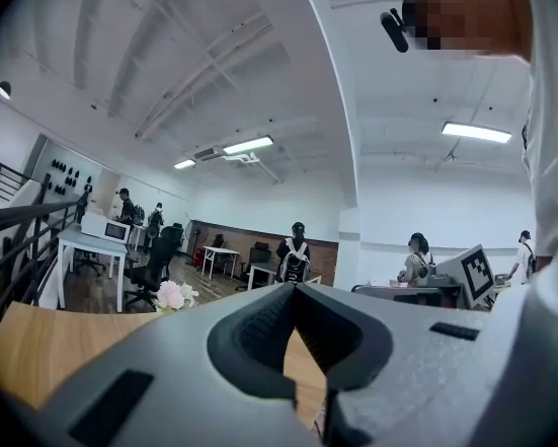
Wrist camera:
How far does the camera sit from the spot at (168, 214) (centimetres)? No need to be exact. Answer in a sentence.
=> Looking through the camera, the spot at (168, 214) is about 485cm away.
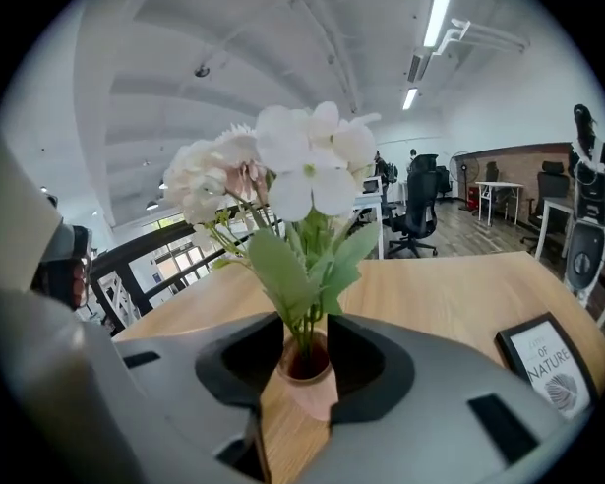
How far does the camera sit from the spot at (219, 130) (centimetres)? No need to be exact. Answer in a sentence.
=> Looking through the camera, the spot at (219, 130) is about 351cm away.
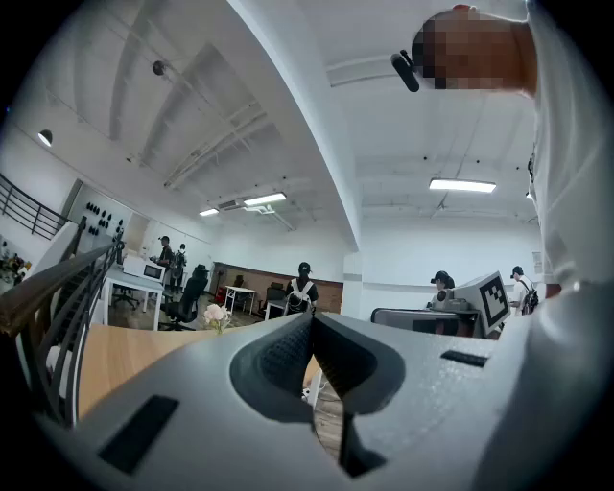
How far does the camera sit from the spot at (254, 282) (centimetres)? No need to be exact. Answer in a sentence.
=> Looking through the camera, the spot at (254, 282) is about 423cm away.
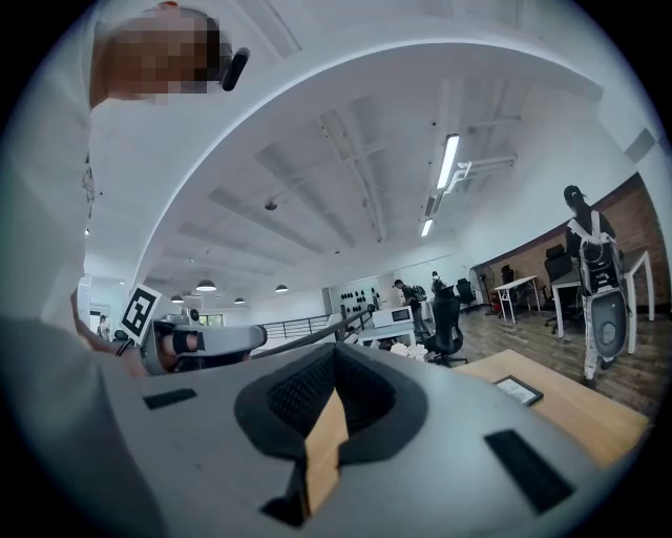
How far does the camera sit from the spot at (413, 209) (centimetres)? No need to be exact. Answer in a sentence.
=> Looking through the camera, the spot at (413, 209) is about 422cm away.
